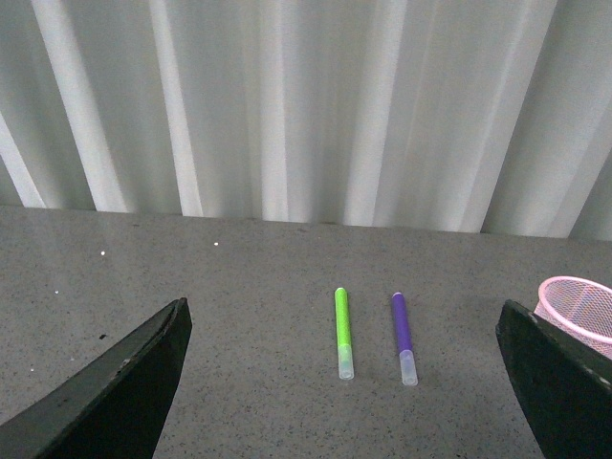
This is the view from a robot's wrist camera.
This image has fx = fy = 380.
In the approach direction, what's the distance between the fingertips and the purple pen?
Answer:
25.3 cm.
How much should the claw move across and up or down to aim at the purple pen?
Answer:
Right: 10.6 cm, down: 25.3 cm.
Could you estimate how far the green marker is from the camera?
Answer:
45.5 cm.
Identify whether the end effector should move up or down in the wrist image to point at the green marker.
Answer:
Down.
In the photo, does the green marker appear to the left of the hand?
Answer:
No.
